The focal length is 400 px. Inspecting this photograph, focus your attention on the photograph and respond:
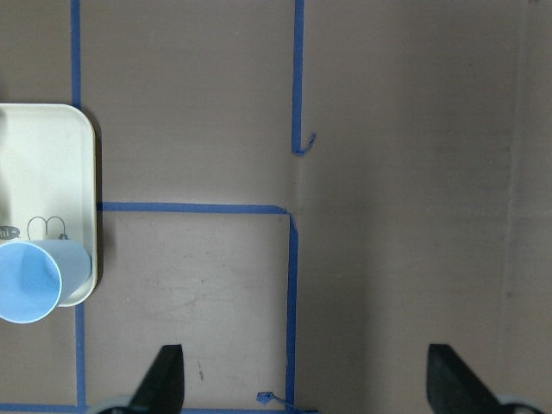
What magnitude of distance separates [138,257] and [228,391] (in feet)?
0.610

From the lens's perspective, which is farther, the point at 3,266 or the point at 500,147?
the point at 500,147

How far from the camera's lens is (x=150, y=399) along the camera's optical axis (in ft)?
0.361

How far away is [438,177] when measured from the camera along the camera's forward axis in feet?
1.449

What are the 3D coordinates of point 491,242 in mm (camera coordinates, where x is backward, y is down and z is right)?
(-448, 38, 238)

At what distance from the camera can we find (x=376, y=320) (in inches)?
17.91

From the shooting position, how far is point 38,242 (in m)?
0.376

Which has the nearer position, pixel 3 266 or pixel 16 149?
pixel 3 266

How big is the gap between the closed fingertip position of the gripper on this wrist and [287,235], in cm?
28.8

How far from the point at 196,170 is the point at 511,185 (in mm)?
350

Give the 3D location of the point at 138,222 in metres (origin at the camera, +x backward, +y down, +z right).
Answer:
(-0.447, 0.015, -0.156)

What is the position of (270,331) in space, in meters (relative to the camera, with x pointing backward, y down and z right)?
(-0.456, 0.140, -0.009)

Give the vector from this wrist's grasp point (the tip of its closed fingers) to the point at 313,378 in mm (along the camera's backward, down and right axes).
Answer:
(-300, 138, 28)

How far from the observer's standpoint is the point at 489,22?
0.429 meters

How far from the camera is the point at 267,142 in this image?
1.440ft

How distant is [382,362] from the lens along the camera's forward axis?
1.506ft

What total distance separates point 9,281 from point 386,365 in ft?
1.348

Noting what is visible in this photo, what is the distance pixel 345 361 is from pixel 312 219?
0.553 feet

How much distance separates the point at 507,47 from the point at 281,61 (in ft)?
0.802

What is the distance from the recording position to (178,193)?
0.444 m

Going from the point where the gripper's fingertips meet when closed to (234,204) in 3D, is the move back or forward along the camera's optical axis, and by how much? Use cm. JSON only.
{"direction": "forward", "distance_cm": 28.4}

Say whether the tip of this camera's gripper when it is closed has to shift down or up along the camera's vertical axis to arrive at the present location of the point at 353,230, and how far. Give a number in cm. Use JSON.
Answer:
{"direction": "up", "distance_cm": 3.3}

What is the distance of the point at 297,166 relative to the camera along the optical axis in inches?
17.36

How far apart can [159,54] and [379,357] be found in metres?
0.417
